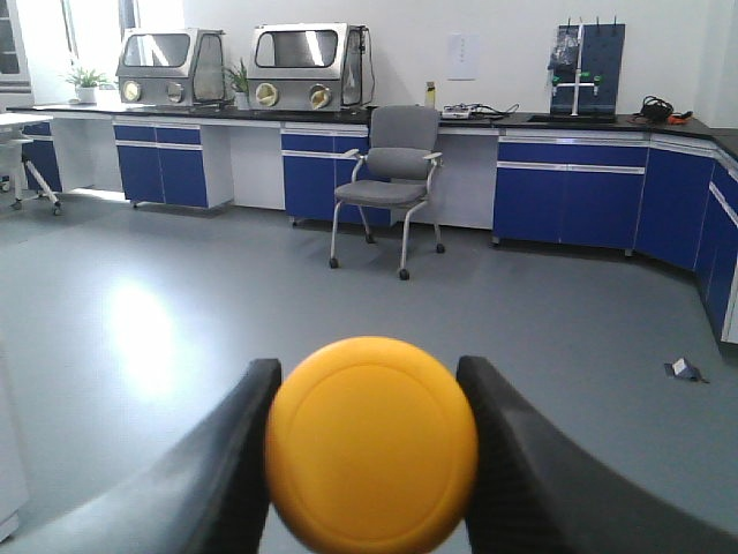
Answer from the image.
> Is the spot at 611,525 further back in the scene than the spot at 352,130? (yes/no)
No
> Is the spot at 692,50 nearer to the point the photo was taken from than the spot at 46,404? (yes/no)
No
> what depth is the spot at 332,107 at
3.84 m
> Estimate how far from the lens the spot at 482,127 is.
3.36 m
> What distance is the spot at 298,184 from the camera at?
3.92 m
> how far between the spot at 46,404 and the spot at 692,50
3.82 m
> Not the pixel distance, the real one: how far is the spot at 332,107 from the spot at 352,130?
0.30 m
